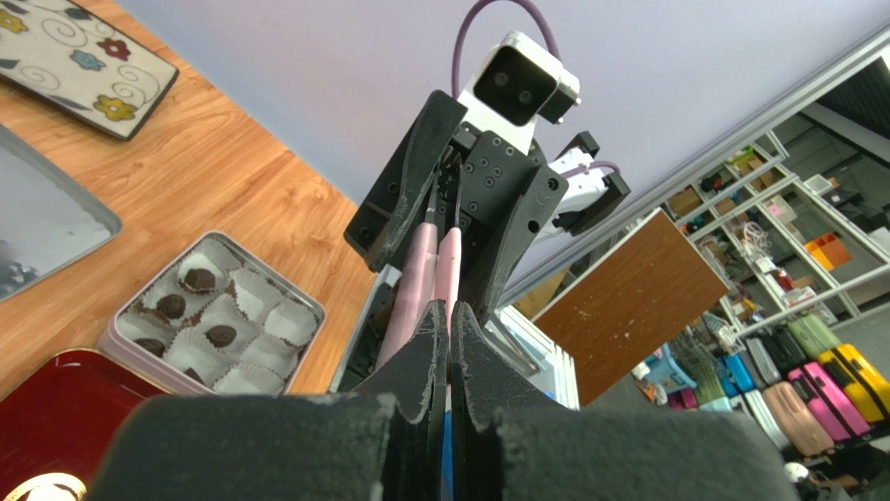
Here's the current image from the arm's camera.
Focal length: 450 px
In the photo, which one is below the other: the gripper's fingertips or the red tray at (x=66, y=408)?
The red tray at (x=66, y=408) appears below the gripper's fingertips in the photo.
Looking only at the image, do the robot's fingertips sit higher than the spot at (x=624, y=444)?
Yes.
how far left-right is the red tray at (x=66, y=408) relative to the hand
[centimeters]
34.1 cm left, more or less.
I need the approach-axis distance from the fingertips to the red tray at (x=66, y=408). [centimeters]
About 6.5 cm along the axis.
